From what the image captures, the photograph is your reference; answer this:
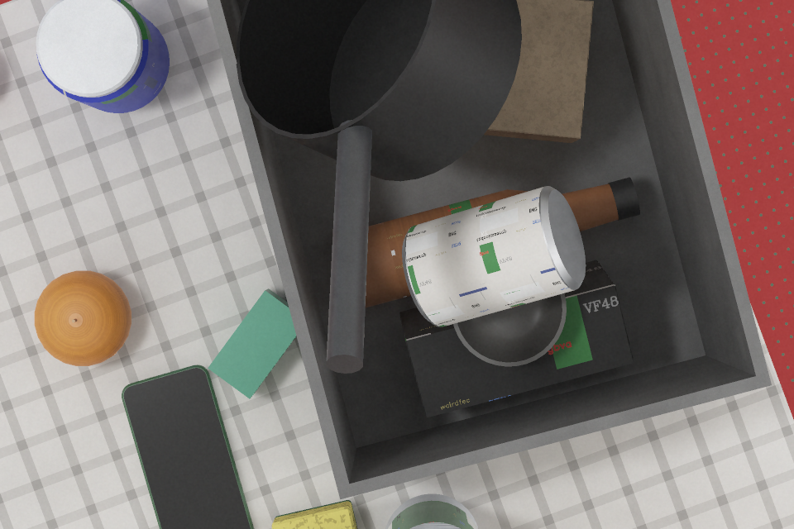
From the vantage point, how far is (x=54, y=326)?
1.47 m

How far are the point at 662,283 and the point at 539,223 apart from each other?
251mm

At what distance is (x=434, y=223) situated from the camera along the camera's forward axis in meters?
1.36

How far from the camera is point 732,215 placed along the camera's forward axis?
2.31 m

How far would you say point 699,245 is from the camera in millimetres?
1416

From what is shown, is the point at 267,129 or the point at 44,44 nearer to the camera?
the point at 44,44

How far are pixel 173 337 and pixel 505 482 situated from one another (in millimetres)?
284

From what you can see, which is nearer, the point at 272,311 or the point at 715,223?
the point at 715,223

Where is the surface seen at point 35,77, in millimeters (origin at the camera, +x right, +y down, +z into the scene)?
(-282, -147, 1535)

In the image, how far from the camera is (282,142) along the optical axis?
153.2 centimetres

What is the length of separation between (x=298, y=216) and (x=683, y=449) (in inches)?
13.90

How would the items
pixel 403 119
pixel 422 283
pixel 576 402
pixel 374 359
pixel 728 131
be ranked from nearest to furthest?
1. pixel 403 119
2. pixel 422 283
3. pixel 576 402
4. pixel 374 359
5. pixel 728 131

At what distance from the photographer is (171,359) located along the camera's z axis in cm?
153.8

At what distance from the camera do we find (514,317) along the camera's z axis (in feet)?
4.69

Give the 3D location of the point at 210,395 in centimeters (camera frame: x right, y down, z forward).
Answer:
(-14.5, 10.2, 153.1)

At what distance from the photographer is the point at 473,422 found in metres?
1.49

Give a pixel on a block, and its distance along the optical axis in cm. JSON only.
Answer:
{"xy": [255, 345], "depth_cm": 149.5}

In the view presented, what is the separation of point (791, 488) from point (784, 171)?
838 mm
